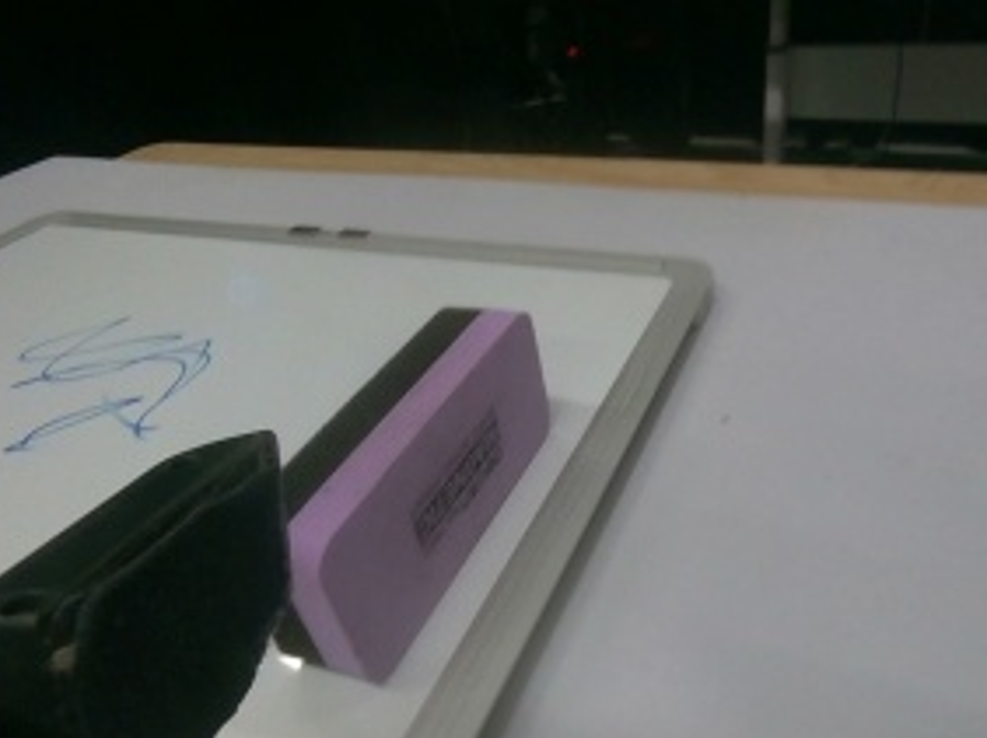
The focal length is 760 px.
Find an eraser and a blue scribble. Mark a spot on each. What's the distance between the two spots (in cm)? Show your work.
Eraser: pixel (404, 477), depth: about 19.0 cm
Blue scribble: pixel (78, 358), depth: about 34.6 cm
Gap in the image plane: about 19.0 cm
Depth gap = 34.6 - 19.0 = 15.6 cm
Straight-line distance = sqrt(gap in the image plane^2 + depth gap^2) = sqrt(19.0^2 + 15.6^2) = 24.6 cm
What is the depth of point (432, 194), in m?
0.481
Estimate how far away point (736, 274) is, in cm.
35.7
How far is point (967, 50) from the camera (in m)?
1.468
